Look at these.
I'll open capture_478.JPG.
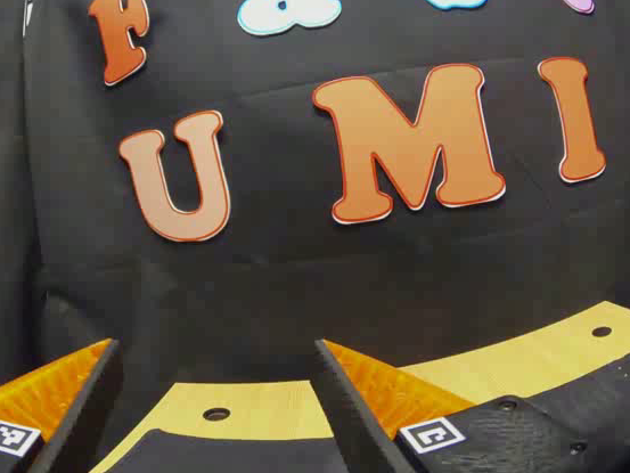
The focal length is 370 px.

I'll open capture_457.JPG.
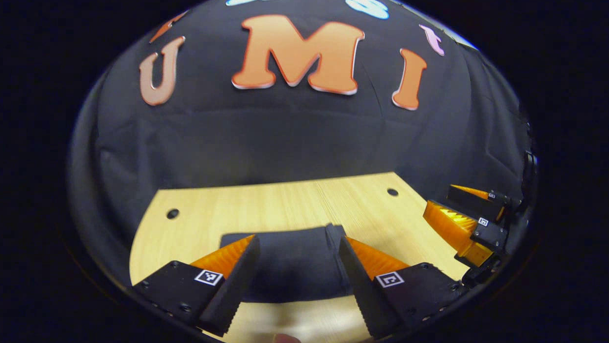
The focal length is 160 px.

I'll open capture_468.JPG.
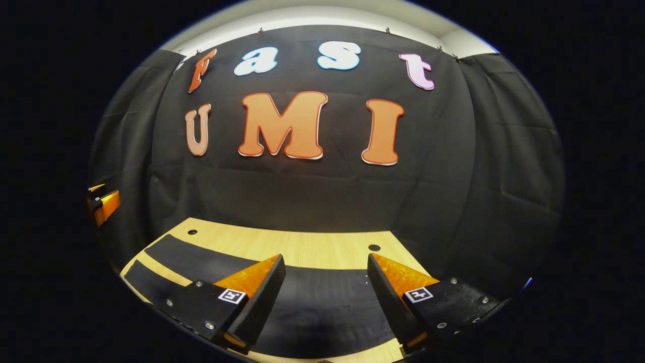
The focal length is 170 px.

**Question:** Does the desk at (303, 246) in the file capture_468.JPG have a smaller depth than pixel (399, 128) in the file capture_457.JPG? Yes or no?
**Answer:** No.

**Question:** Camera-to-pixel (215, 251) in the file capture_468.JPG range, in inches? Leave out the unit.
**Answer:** 18.7

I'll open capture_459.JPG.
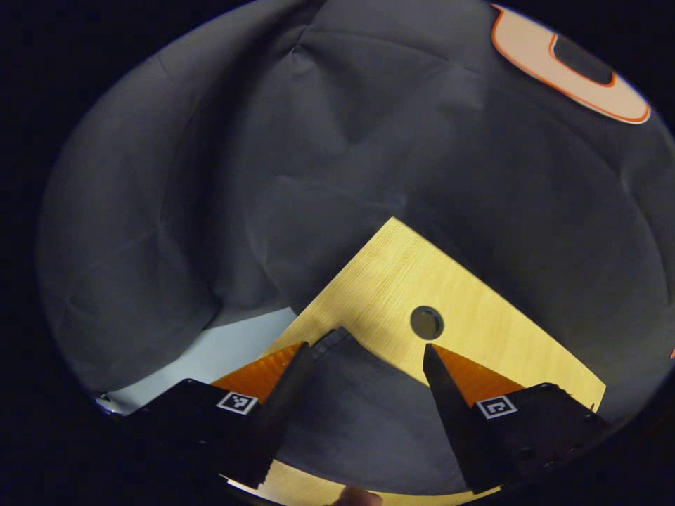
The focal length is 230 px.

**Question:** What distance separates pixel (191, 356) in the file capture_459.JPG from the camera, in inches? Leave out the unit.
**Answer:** 31.7

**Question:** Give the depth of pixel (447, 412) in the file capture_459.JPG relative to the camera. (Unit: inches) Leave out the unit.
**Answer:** 2.9

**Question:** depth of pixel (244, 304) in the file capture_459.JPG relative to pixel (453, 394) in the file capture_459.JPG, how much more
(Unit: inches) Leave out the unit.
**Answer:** 28.2

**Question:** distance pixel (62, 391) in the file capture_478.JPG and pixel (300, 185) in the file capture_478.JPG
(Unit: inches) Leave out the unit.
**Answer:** 25.5

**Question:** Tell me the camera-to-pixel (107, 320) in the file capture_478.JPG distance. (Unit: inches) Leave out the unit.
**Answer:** 30.7

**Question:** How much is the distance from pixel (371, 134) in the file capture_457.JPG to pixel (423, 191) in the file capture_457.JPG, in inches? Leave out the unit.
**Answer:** 22.6

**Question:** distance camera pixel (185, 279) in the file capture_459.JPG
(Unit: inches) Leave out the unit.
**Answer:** 20.0

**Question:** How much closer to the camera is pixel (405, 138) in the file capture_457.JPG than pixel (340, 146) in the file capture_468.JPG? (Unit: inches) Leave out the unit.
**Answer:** 6.2

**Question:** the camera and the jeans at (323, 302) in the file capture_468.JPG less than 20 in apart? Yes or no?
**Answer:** Yes.

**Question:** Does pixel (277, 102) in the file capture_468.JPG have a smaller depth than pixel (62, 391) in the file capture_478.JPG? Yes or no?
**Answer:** No.

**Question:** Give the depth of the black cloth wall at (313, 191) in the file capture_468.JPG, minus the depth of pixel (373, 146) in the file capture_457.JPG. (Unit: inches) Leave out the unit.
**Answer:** 7.0

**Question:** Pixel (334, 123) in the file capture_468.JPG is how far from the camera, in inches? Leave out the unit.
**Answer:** 24.0

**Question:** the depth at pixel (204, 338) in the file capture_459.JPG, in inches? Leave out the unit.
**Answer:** 34.5

